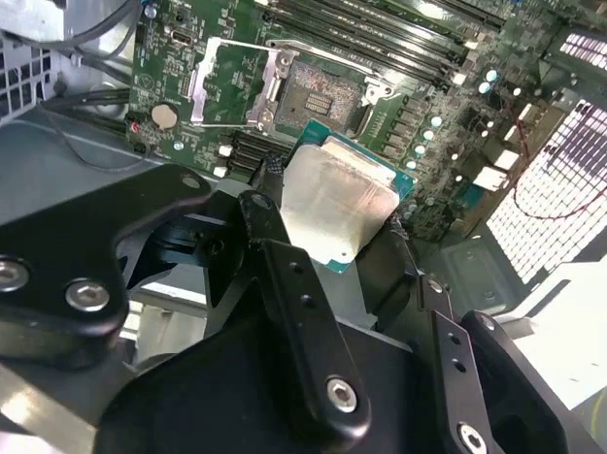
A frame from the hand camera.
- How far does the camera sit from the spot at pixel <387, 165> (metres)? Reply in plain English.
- The camera sees the spot at pixel <387, 165> at a depth of 0.141 metres.
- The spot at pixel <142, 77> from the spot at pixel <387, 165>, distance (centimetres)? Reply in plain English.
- In the real scene, the spot at pixel <142, 77> and the spot at pixel <387, 165> are separated by 23.7 centimetres, point to point.
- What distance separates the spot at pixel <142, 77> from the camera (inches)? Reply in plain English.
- From the viewpoint of this photo, the spot at pixel <142, 77> is 11.6 inches away.
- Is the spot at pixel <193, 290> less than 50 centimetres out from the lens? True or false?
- true
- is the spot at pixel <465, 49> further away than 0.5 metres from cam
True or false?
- false
